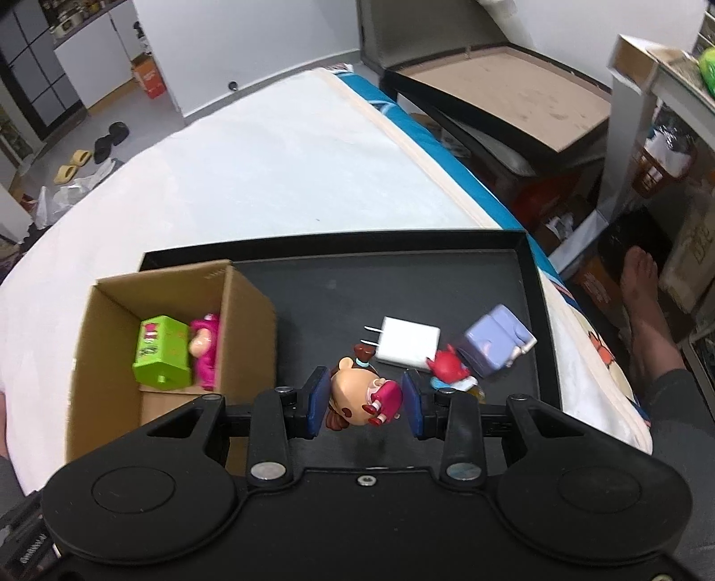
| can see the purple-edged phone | no |
